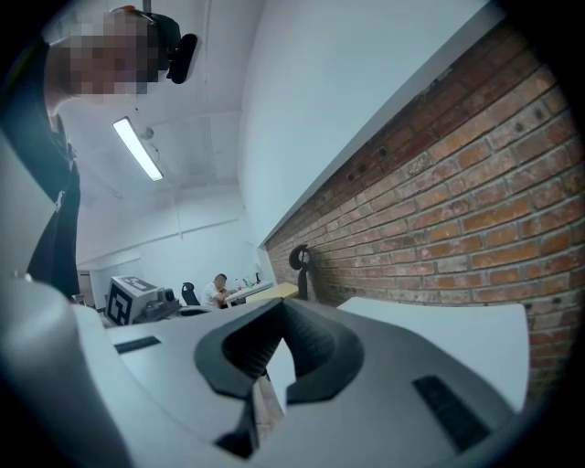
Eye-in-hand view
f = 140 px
i need the depth for the surface at (196, 207) Answer: 8 ft
How far off is the surface at (232, 231) from the surface at (196, 207)? Answer: 3 ft
The surface at (204, 205) — depth? Answer: 8 ft
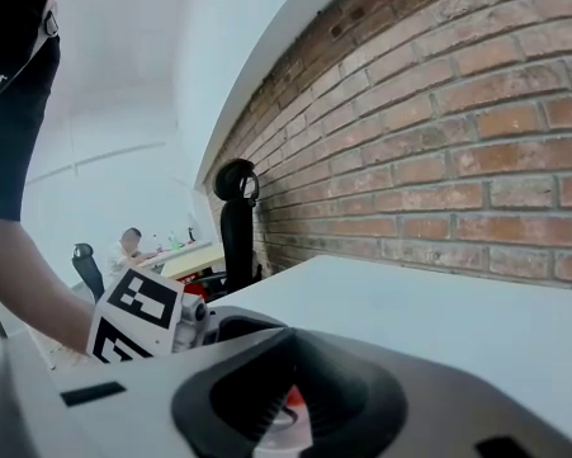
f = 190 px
i need the depth for the surface at (131, 190) Answer: 6 ft
How far off is the surface at (345, 329) from the surface at (182, 150)? Answer: 9 ft
The surface at (194, 81) — depth? Answer: 3 ft
